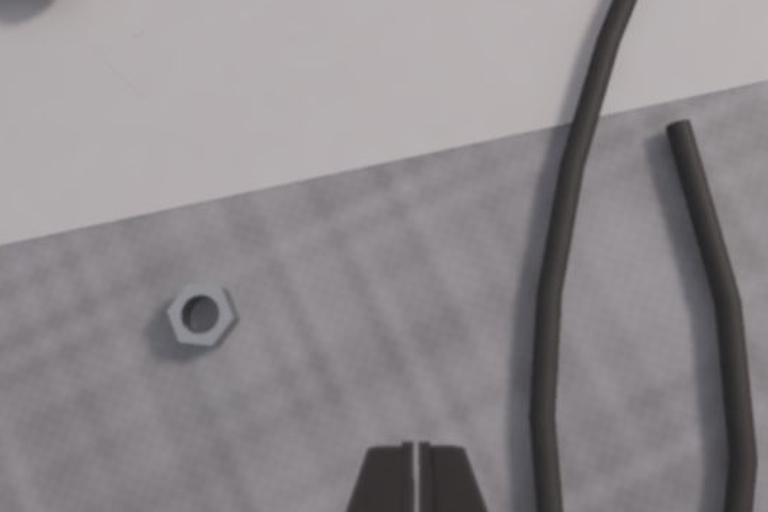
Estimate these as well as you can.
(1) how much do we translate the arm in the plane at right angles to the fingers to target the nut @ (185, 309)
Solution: Roughly 3.8 centimetres to the left and 0.7 centimetres up.
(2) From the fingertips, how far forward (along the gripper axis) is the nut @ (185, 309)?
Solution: 3.3 centimetres.
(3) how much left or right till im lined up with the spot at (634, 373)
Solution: 3.6 centimetres to the right, more or less.
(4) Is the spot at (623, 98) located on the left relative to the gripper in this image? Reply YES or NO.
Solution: NO
